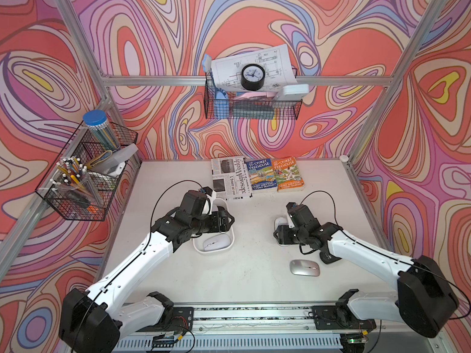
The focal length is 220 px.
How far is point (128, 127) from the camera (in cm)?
108.8
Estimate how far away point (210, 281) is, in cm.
83.7
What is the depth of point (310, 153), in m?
1.246
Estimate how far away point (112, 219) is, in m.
1.013
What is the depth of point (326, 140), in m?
1.187
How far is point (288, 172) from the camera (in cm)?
113.3
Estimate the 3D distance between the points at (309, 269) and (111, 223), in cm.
87.1
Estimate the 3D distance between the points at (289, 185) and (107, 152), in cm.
78.5
